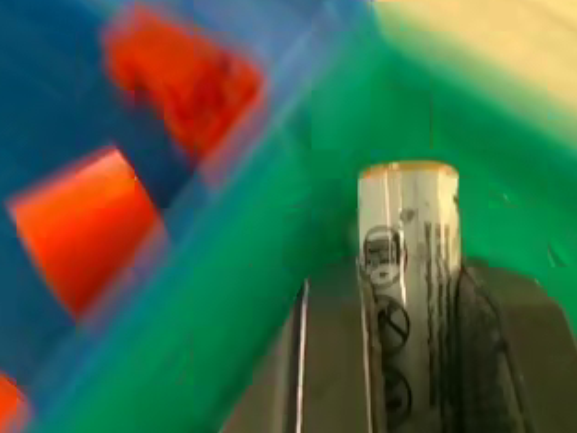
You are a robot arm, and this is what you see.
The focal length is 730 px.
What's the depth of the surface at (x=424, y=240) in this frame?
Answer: Approximately 9.1 cm.
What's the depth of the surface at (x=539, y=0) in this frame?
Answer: Approximately 23.2 cm.
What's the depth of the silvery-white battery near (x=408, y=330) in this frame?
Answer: Approximately 8.8 cm.
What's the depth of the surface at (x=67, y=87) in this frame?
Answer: Approximately 21.8 cm.
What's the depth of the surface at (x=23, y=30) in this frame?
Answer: Approximately 22.7 cm.
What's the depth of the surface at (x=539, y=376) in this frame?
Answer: Approximately 6.6 cm.
